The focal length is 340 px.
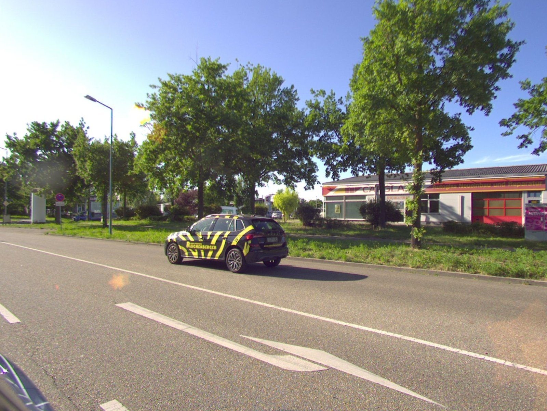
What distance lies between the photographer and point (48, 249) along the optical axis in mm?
15431

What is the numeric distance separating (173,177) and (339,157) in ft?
35.8

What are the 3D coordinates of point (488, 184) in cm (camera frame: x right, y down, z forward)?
(1729, -163, 2691)

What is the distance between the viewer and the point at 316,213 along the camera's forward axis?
2591cm

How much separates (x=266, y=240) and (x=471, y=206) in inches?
1002

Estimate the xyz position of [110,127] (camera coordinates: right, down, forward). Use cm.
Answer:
(-1066, -498, 2275)

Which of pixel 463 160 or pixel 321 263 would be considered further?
pixel 463 160

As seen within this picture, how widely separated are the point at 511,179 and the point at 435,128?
67.2 feet

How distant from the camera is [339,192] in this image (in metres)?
35.7

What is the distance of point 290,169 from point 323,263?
47.0 ft

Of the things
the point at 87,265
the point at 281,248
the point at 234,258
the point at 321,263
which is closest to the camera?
the point at 281,248

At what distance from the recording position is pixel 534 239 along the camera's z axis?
14828 mm

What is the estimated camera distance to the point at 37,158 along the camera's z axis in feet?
108

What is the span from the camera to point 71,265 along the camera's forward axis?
10369 mm

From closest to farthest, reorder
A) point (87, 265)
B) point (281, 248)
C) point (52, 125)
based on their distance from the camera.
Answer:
point (281, 248) → point (87, 265) → point (52, 125)

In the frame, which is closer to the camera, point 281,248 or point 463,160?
point 281,248

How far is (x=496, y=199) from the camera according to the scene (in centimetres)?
2673

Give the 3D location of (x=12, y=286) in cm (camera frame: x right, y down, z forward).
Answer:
(-534, 160, 717)

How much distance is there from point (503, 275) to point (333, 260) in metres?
4.80

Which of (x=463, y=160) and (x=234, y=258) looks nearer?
(x=234, y=258)

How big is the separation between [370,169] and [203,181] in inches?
404

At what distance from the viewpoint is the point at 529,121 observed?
1605cm

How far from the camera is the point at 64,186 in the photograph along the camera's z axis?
34.9m
